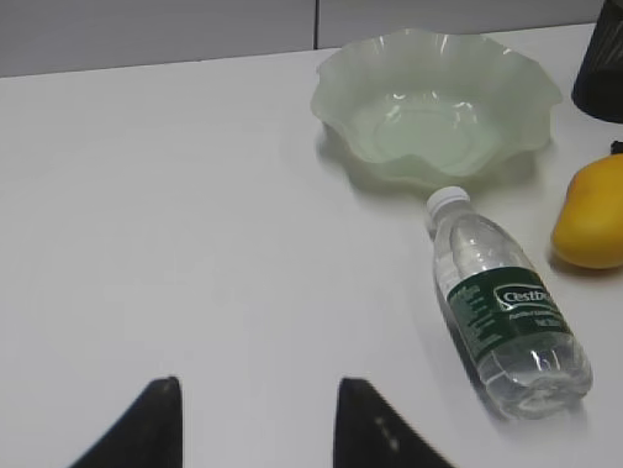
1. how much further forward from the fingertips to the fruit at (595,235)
11.9 in.
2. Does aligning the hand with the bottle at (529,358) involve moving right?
Yes.
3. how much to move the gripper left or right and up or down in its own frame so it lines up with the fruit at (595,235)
9.4 in right / 2.4 in down.
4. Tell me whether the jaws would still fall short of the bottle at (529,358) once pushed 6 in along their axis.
Yes.
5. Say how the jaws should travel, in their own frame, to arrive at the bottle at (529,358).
6.1 in right / 3.8 in down / 7.9 in forward.
